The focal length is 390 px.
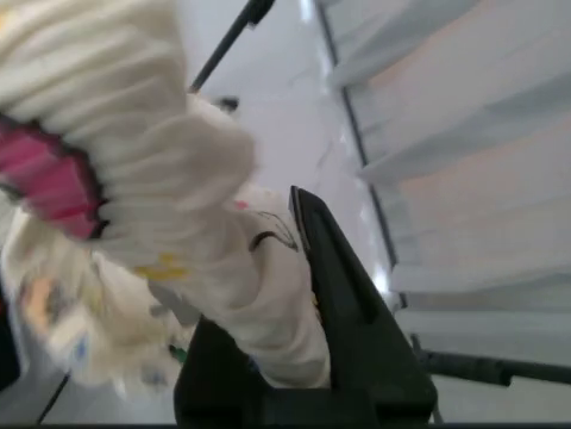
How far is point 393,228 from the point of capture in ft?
4.856

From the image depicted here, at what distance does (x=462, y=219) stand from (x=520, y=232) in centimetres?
17.0

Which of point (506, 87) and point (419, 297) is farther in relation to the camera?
point (419, 297)

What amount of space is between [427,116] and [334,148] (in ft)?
1.080

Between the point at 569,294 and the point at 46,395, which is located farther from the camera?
the point at 569,294

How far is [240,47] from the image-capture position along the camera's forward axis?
4.382 feet

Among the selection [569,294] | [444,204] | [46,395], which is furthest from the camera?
[444,204]

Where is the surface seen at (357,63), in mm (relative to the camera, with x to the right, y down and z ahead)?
(253, -542, 1421)

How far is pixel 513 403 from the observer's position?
1.215 meters

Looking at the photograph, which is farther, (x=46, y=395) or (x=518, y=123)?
(x=518, y=123)

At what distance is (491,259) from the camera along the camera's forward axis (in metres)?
1.216

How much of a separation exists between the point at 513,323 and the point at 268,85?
41.01 inches

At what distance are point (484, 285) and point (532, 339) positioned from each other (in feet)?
0.574

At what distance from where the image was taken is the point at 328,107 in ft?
4.909

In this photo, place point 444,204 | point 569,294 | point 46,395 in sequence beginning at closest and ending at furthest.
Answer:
1. point 46,395
2. point 569,294
3. point 444,204

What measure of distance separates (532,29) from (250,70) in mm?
805

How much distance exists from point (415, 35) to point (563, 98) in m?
0.471

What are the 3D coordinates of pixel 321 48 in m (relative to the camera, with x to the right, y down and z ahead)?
(0.137, -0.652, 1.536)

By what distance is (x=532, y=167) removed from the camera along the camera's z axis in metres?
1.103

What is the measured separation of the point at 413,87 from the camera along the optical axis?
4.394ft

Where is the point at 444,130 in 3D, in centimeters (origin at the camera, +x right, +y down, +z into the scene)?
(48.6, -26.1, 125.2)

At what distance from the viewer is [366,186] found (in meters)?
1.494

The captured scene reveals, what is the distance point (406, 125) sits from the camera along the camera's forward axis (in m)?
1.380
